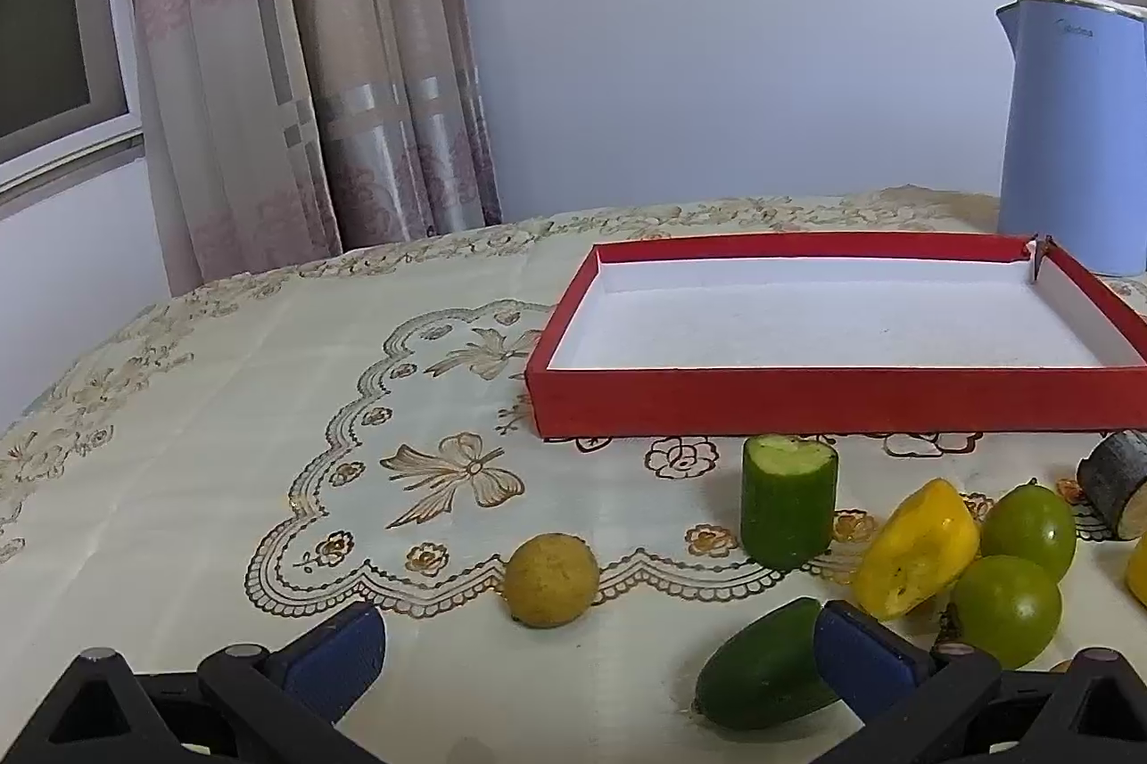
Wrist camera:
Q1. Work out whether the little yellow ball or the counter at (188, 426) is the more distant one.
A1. the counter

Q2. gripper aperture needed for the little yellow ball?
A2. 3.2 centimeters

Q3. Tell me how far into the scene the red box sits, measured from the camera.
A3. 26.4 centimeters

